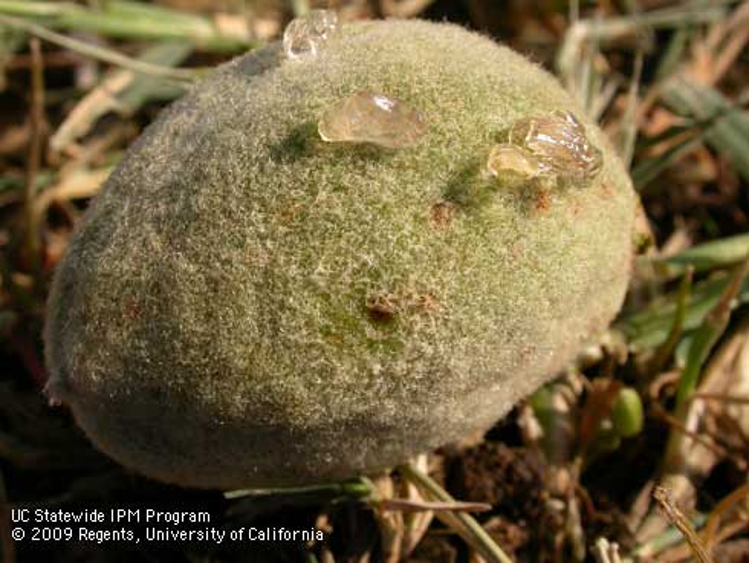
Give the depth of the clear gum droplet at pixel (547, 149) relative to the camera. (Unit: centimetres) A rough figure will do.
Approx. 8 centimetres
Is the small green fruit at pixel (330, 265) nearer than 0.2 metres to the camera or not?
Yes
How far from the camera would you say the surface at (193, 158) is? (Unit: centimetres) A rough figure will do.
Approx. 9 centimetres
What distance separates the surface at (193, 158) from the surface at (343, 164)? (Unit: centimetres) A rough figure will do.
Approx. 1 centimetre
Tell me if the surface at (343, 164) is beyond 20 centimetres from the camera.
No
